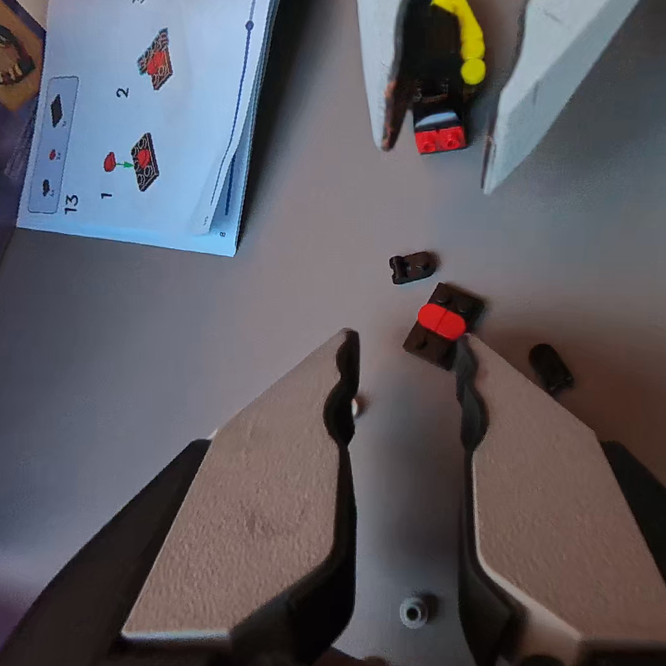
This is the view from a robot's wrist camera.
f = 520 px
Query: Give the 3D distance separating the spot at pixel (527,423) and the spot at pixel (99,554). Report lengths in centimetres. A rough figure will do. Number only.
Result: 7
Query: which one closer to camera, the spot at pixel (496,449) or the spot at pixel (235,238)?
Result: spot at pixel (496,449)
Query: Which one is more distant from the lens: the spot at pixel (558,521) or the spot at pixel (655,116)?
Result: spot at pixel (655,116)
